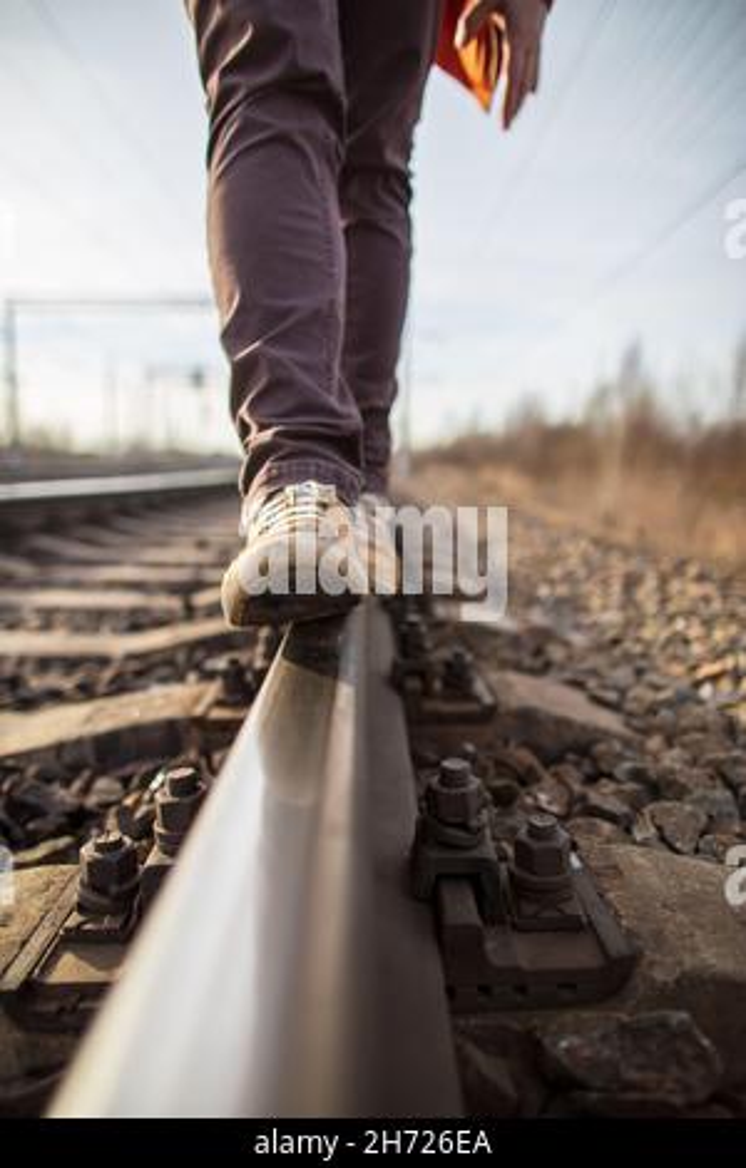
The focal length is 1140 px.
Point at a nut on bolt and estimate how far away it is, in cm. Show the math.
Location: (108, 873)
Edges: (100, 910), (115, 833)
Span in the image = sqrt((115 - 100)**2 + (910 - 833)**2) = 78 px
Actual span ~ 5.4 cm
Depth = focal length * actual span / span in the image = 1140 * 5.4 / 78 = 78.9 cm
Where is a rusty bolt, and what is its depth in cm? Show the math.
Location: (177, 806)
Edges: (165, 851), (187, 766)
Span in the image = sqrt((187 - 165)**2 + (851 - 766)**2) = 88 px
Actual span ~ 6.2 cm
Depth = focal length * actual span / span in the image = 1140 * 6.2 / 88 = 80.3 cm
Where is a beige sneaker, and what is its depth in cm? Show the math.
Location: (297, 560)
Edges: (230, 622), (351, 508)
Span in the image = sqrt((351 - 230)**2 + (622 - 508)**2) = 166 px
Actual span ~ 13.3 cm
Depth = focal length * actual span / span in the image = 1140 * 13.3 / 166 = 91.3 cm
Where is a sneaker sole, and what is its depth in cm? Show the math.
Location: (279, 605)
Edges: (222, 602), (359, 602)
Span in the image = 359 - 222 = 137 px
Actual span ~ 11.1 cm
Depth = focal length * actual span / span in the image = 1140 * 11.1 / 137 = 92.4 cm
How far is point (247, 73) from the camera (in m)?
1.00
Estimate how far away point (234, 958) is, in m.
0.53
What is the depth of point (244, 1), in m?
0.97
